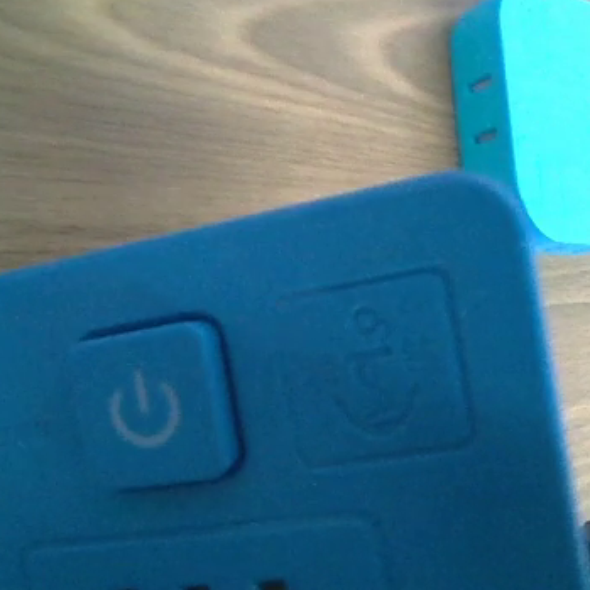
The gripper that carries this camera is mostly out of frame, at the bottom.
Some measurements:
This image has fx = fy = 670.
alignment move for the small teal block located at (541, 102)? Answer in inches. Answer in JSON. Count right and up as positive. Answer: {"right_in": 2, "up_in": 2}
Compute the distance along the gripper's forward axis from the finger tips to the small teal block located at (541, 102). Answer in inches. Answer in JSON. Answer: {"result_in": 4}
Estimate how far from the lens the blue plug located at (232, 474) is. Answer in inches. Answer in JSON. Answer: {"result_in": 2}
